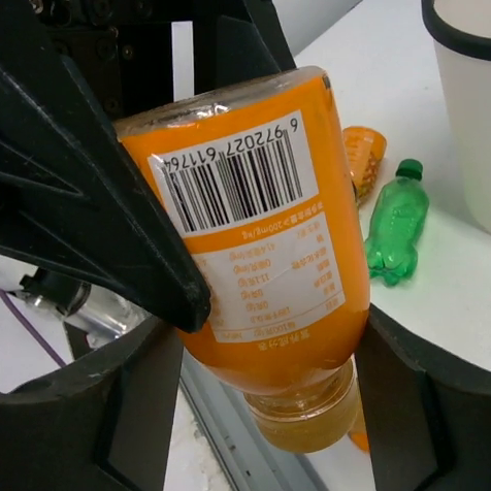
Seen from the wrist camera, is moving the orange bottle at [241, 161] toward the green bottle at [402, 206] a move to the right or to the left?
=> right
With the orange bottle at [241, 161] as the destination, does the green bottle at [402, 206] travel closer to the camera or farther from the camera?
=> closer
